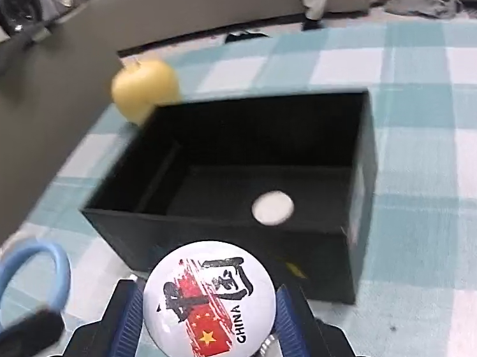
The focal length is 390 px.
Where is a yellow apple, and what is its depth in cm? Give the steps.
Pixel: (147, 83)
Endpoints: (115, 105), (173, 69)
Apparent size = √((173 − 115)² + (105 − 69)²) = 68 px
Real size ≈ 7.2 cm
Depth = focal length × real size / apparent size = 390 × 7.2 / 68 = 41.3 cm
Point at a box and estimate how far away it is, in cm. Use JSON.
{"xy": [193, 170], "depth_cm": 35.1}
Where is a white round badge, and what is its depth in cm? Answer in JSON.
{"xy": [207, 299], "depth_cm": 11.3}
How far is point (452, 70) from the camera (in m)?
0.322
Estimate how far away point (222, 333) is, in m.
0.109
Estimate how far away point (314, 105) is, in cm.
25.8
